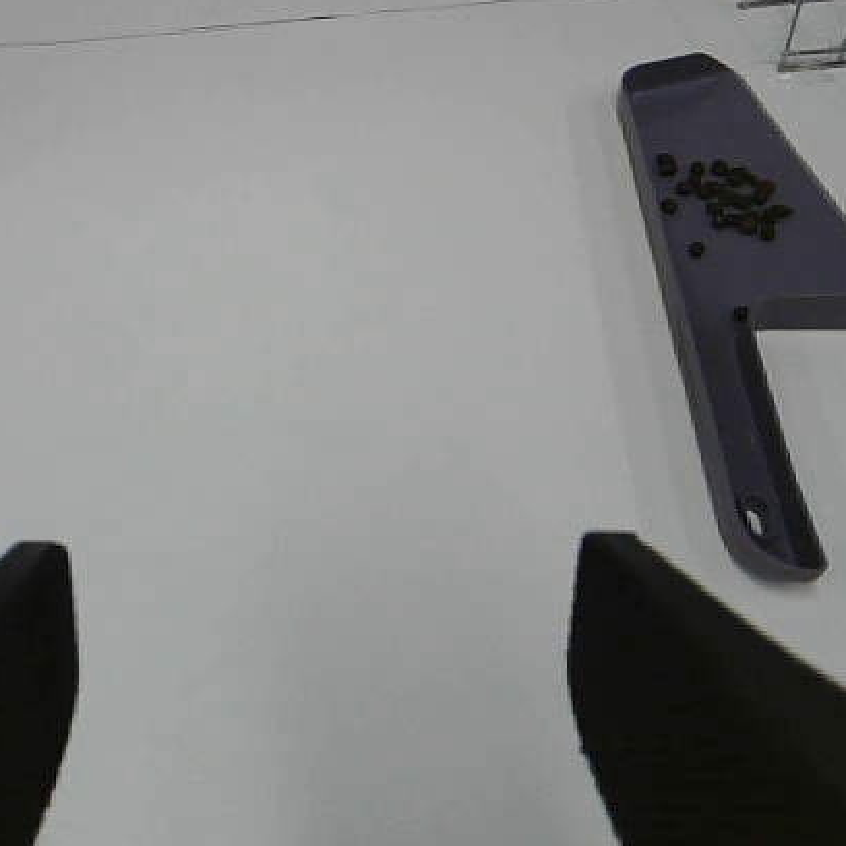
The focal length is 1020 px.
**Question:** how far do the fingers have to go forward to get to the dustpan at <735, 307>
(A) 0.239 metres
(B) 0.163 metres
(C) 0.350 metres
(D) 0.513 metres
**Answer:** C

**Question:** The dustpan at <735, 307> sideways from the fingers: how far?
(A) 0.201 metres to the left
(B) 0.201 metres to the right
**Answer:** B

